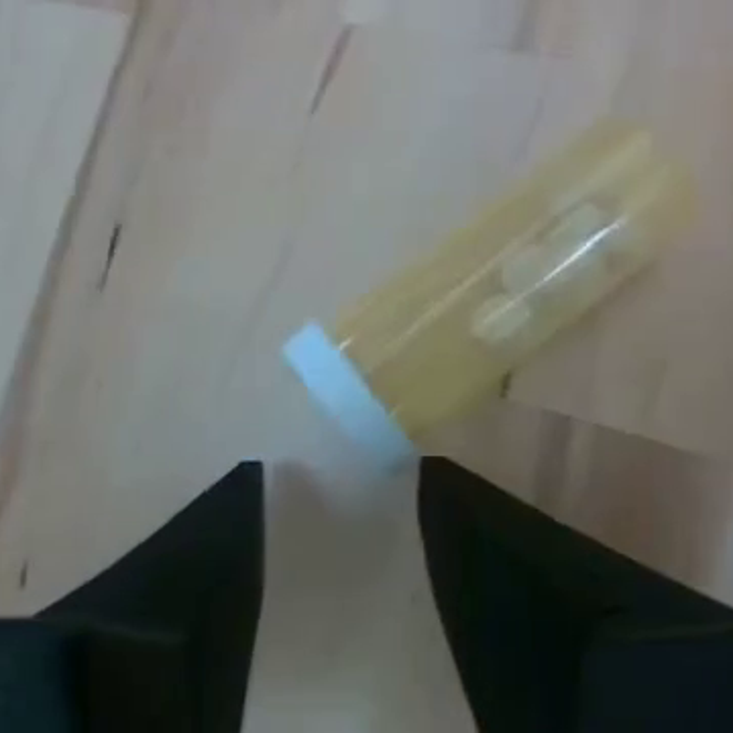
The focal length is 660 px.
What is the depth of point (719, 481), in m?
0.11
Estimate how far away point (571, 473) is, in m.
0.11
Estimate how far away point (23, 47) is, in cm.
14.4
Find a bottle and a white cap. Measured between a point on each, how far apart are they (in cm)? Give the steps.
Bottle: pixel (414, 355), depth ≈ 11.1 cm
White cap: pixel (332, 377), depth ≈ 11.5 cm
Gap in the image plane ≈ 1.4 cm
Depth gap = 11.5 − 11.1 = 0.4 cm
Distance = √(gap in the image plane² + depth gap²) = √(1.4² + 0.4²) = 1.5 cm
